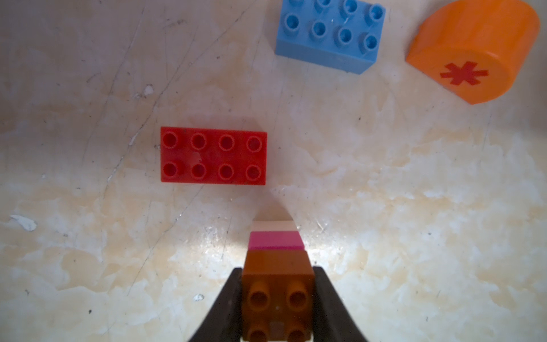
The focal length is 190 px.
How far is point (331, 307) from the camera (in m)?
0.067
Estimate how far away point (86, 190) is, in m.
0.131
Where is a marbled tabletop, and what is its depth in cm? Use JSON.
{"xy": [88, 237], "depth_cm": 13.4}
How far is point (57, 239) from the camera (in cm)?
13.2
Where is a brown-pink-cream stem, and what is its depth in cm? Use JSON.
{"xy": [275, 241], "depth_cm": 10.8}
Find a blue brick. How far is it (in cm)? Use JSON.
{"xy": [328, 32], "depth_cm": 11.8}
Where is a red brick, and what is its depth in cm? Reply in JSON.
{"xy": [212, 155], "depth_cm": 11.6}
